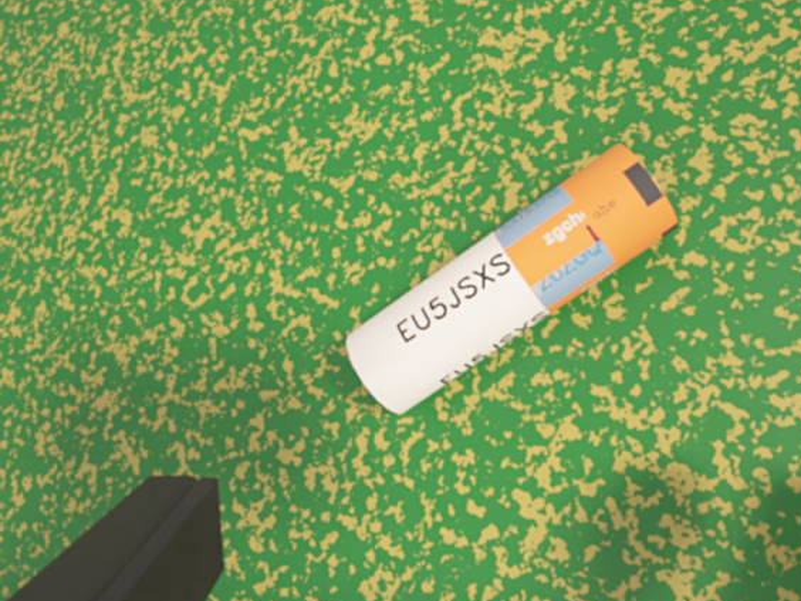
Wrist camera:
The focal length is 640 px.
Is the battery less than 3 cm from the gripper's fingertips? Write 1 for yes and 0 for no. 0
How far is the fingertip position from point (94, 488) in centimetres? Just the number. 14.4
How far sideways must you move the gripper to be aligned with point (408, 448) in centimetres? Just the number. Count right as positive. -2.2
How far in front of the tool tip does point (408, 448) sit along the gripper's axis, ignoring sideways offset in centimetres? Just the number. 5.9
